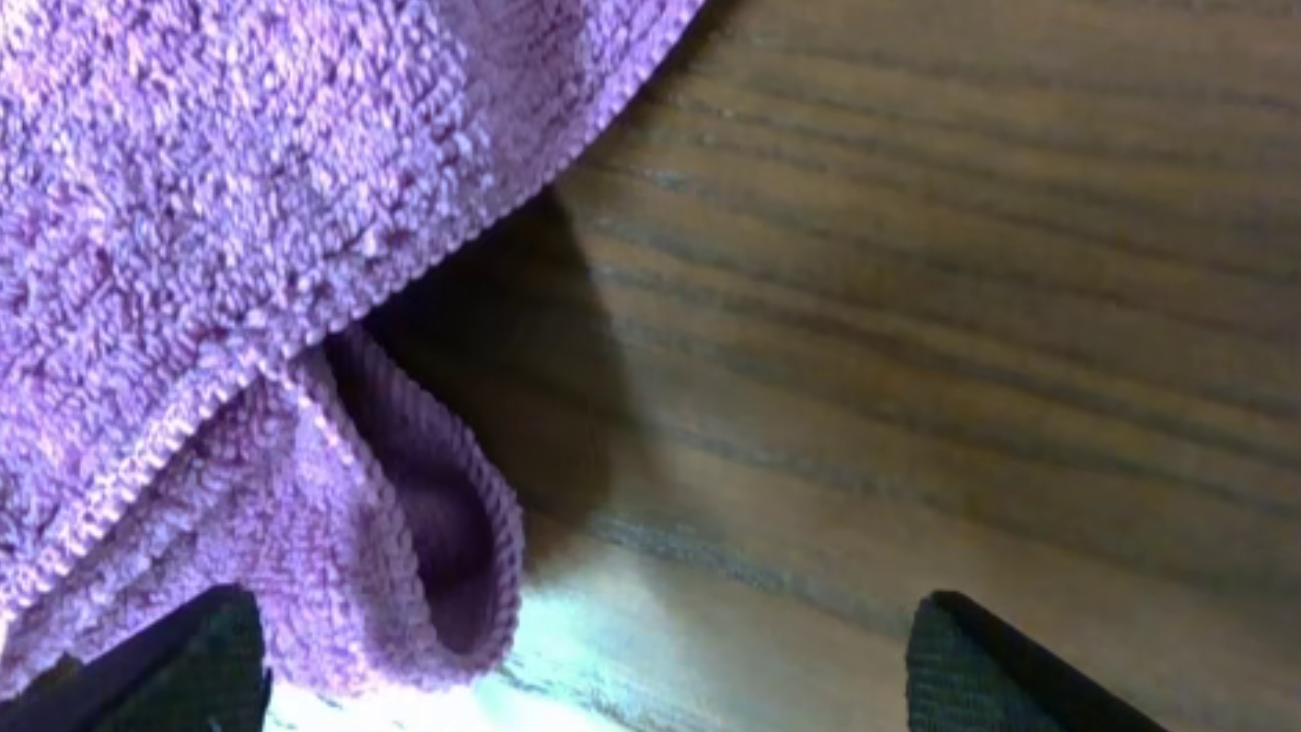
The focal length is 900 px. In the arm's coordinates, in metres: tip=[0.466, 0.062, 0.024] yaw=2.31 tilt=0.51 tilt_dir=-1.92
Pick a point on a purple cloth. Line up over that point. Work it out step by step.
Purple cloth: at (139, 87)
Where the gripper would land: (637, 582)
Gap right in the picture ~ -0.051 m
Gap up in the picture ~ 0.063 m
Picture right, in the arm's axes = (cos(yaw), sin(yaw)) = (cos(2.31), sin(2.31)) = (-0.674, 0.739)
Picture up, in the arm's axes = (-sin(yaw), cos(yaw)) = (-0.739, -0.674)
Move = gap right * picture right + gap up * picture up = -0.051 * (-0.674, 0.739) + 0.063 * (-0.739, -0.674) = (-0.012, -0.080) m
Target = tip + move = (0.466, 0.062) + (-0.012, -0.080) = (0.454, -0.018) m
Distance to move = sqrt((-0.012)**2 + (-0.080)**2) = 0.081 m
Lined up before moving (within 0.02 m)? 0.081 >= 0.02, so no
